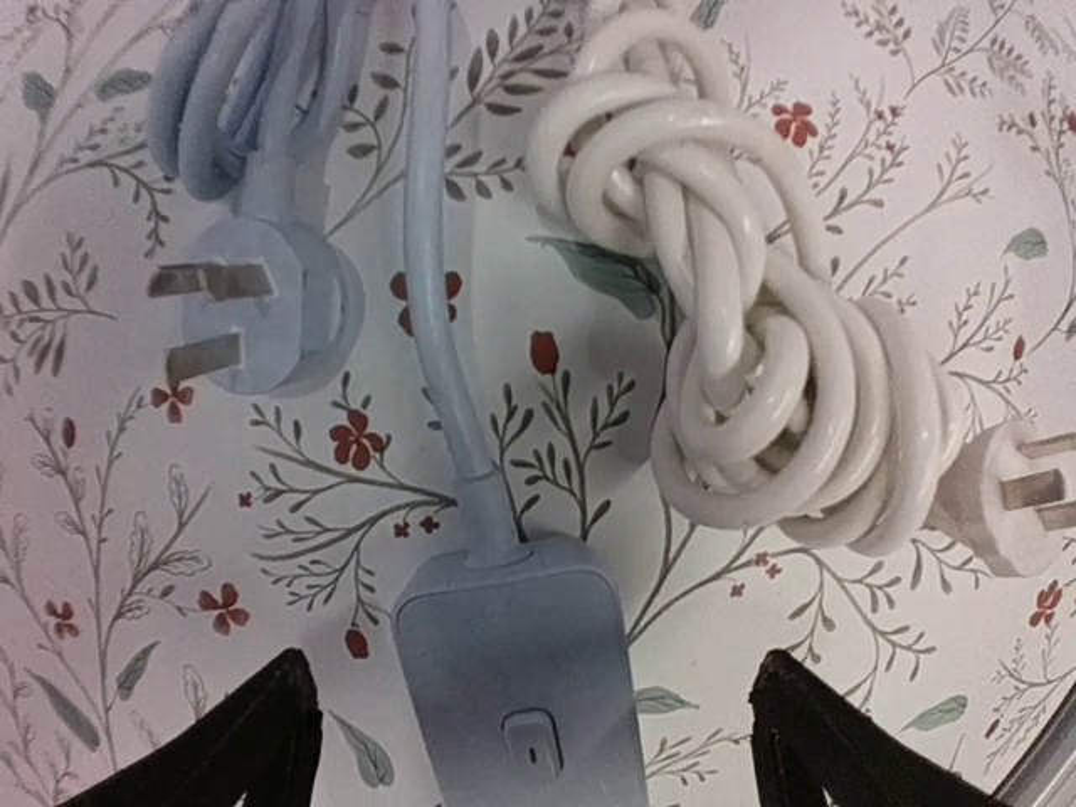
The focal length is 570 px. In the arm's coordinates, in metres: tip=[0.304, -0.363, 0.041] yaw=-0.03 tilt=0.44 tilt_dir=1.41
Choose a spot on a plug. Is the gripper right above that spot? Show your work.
Plug: pixel (1002, 491)
Spot straight below the gripper: (532, 673)
Error right in the image ≈ 0.095 m
Error up in the image ≈ 0.033 m
Image right, in the arm's axes = (cos(yaw), sin(yaw)) = (cos(-0.03), sin(-0.03)) = (1.000, -0.030)
Image up, in the arm's axes = (-sin(yaw), cos(yaw)) = (0.030, 1.000)
Move = error right × image right + error up × image up = 0.095 × (1.000, -0.030) + 0.033 × (0.030, 1.000) = (0.096, 0.030) m
Goal = tip + move = (0.304, -0.363) + (0.096, 0.030) = (0.400, -0.333) m
Distance to move = √(0.096² + 0.030²) = 0.101 m
Lined up (within 0.02 m)? 0.101 ≥ 0.02, so no
